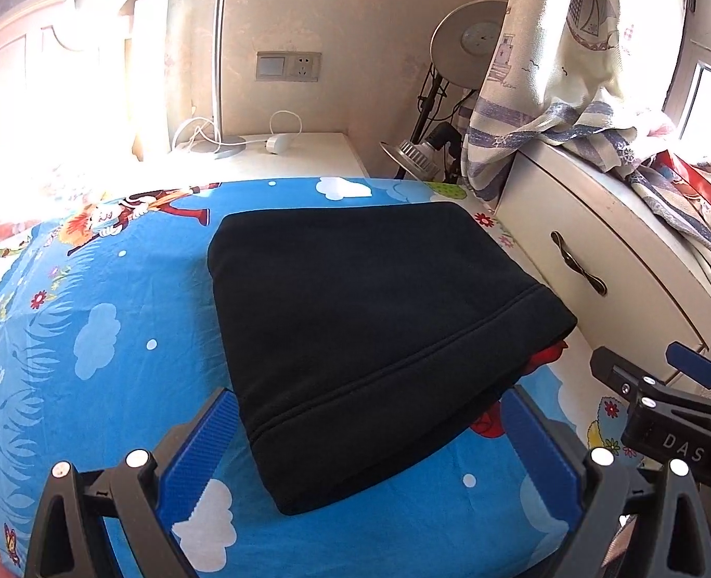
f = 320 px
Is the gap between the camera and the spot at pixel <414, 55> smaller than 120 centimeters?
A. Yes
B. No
A. Yes
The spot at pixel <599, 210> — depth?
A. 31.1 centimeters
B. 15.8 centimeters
A. 31.1 centimeters
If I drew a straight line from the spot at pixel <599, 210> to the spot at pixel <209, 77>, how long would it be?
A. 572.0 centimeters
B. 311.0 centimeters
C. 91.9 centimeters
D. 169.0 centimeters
C. 91.9 centimeters
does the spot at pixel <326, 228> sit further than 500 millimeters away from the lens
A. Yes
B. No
B. No
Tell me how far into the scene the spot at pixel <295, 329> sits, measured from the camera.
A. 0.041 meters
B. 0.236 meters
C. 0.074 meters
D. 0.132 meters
B. 0.236 meters
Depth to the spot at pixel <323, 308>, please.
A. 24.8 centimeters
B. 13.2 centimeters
A. 24.8 centimeters
